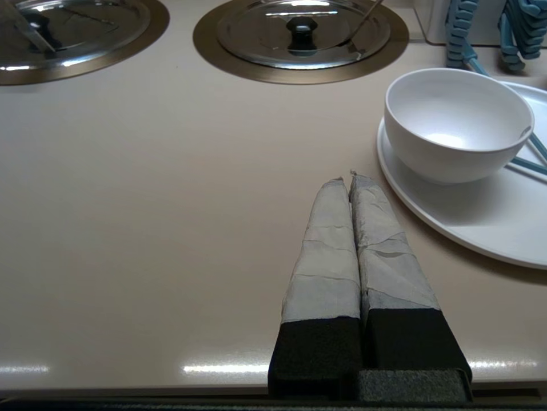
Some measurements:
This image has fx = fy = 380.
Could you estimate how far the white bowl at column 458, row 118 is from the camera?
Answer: Approximately 337 millimetres.
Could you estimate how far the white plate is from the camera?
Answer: Approximately 301 millimetres.
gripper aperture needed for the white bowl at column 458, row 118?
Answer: Approximately 110 millimetres.
